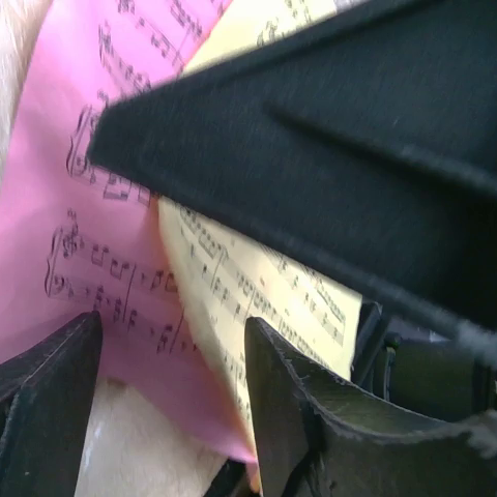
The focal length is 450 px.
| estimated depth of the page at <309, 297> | 10 in |
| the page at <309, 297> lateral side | right |
